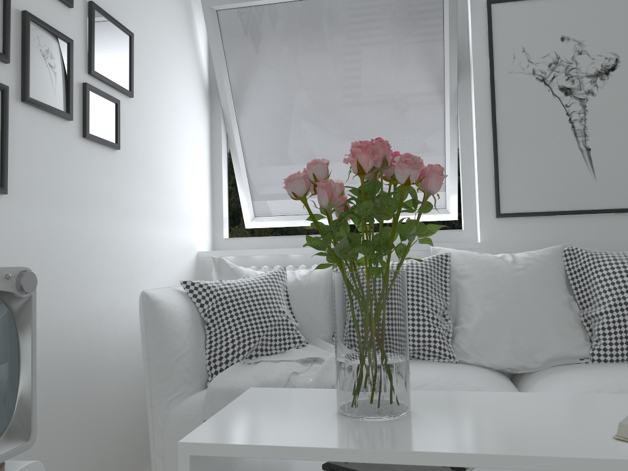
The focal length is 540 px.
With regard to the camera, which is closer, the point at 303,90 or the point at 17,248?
the point at 17,248

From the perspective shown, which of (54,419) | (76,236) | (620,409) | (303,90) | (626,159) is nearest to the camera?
(620,409)

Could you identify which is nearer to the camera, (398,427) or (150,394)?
(398,427)

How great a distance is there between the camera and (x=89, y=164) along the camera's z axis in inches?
75.8

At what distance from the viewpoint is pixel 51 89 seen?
1727 millimetres

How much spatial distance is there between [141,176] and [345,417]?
1521mm

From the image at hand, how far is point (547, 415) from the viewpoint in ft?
3.70

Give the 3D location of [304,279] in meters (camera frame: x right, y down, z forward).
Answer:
(-0.04, 0.19, 2.37)

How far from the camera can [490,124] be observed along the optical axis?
8.70ft

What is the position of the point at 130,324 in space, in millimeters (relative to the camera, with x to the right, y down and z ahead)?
(-727, 354, 2160)

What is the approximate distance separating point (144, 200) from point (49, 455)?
104 centimetres

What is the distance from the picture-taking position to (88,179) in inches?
75.5

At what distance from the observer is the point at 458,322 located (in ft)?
7.04

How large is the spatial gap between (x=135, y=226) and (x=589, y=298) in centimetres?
182

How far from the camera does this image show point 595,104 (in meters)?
2.55

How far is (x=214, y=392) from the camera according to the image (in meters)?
1.72

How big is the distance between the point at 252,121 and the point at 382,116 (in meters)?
0.74

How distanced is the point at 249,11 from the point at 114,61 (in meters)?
1.00

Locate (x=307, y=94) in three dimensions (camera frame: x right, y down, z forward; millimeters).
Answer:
(-36, -777, 3001)

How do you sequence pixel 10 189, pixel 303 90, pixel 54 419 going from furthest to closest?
pixel 303 90
pixel 54 419
pixel 10 189

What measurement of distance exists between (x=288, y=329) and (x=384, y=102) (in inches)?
56.8

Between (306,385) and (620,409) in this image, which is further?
(306,385)

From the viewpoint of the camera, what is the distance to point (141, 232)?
2272 millimetres
